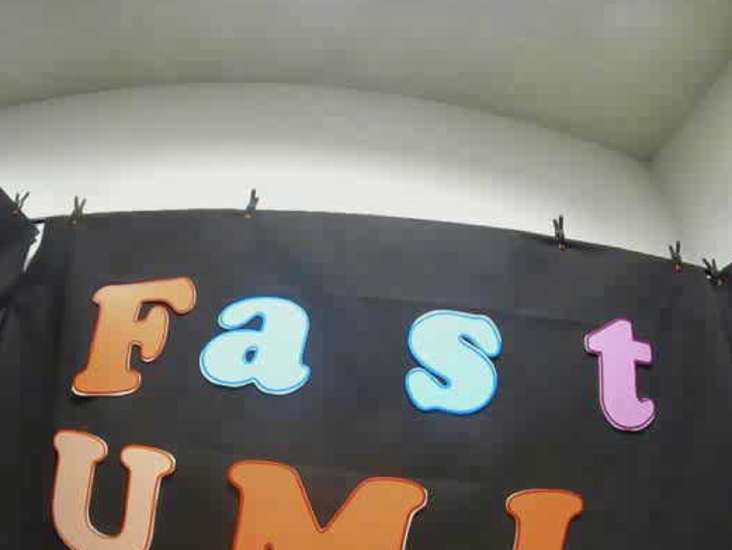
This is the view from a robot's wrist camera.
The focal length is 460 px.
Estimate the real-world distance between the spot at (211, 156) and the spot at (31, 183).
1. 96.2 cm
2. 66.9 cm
1

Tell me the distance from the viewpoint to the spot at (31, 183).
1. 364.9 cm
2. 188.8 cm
2

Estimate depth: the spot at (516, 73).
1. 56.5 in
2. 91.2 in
2

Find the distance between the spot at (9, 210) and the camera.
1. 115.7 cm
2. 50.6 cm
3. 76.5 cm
1

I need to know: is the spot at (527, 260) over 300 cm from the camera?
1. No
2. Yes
1

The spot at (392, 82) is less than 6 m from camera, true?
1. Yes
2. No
1

